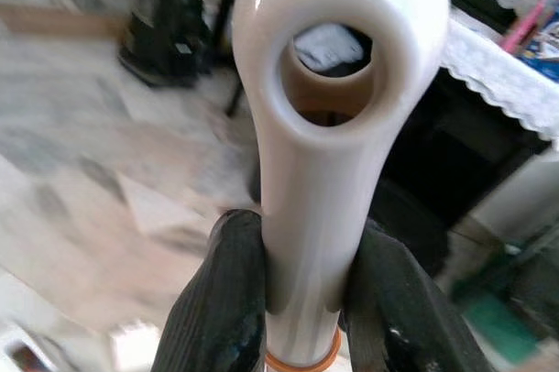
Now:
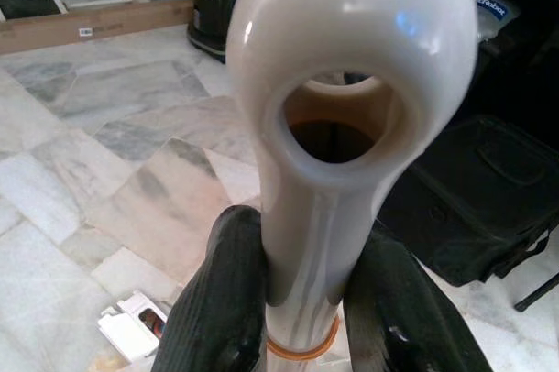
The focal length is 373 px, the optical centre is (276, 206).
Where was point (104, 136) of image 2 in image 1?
[4, 145]
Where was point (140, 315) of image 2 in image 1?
[11, 352]
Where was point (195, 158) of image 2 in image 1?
[106, 182]
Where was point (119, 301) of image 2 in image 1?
out of view
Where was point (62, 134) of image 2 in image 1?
out of view
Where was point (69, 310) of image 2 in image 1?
out of view
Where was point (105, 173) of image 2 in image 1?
out of view
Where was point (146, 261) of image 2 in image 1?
[30, 288]
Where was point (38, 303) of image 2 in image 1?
out of view
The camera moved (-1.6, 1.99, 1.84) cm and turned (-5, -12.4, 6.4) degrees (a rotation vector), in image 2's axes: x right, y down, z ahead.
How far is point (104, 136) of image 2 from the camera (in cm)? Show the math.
Match in image 1: (4, 145)
Lens distortion: small
Corrected for the turn = (4, 145) rotated by (5, 12.4, -6.4) degrees = (103, 144)
Shift in y = 144 − 136 = 8 px, too small to triangulate
Depth ≈ 113.7 cm
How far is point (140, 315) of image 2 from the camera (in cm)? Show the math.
Match in image 1: (11, 352)
Lens distortion: small
Corrected for the turn = (11, 352) rotated by (5, 12.4, -6.4) degrees = (136, 322)
Shift in y = 322 − 315 = 7 px, too small to triangulate
Depth ≈ 79.5 cm
